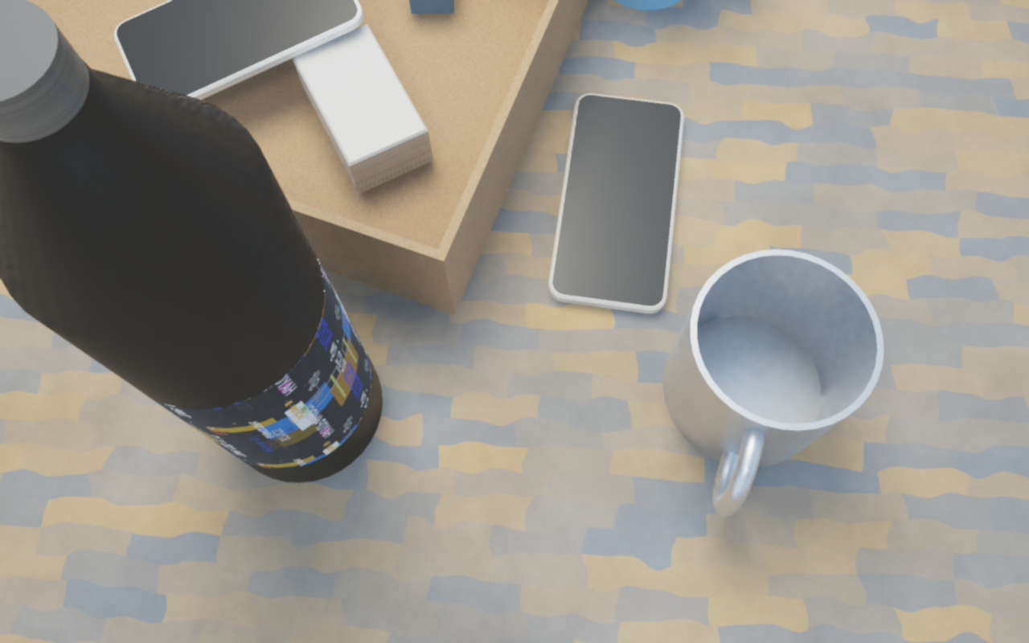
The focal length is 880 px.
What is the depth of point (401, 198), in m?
0.536
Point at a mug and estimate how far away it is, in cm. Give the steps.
Position in the image: (769, 363)
Opposite edges: (679, 431), (854, 282)
Size in pixels = √((854 - 679)² + (431 - 282)²) = 230 px
True size ≈ 11.9 cm
Depth = focal length · true size / size in pixels = 880 · 11.9 / 230 = 45.5 cm
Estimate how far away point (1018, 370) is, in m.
0.498
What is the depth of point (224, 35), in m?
0.528
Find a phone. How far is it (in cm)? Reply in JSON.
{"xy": [226, 39], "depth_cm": 52.8}
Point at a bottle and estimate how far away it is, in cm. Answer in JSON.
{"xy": [174, 258], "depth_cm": 25.0}
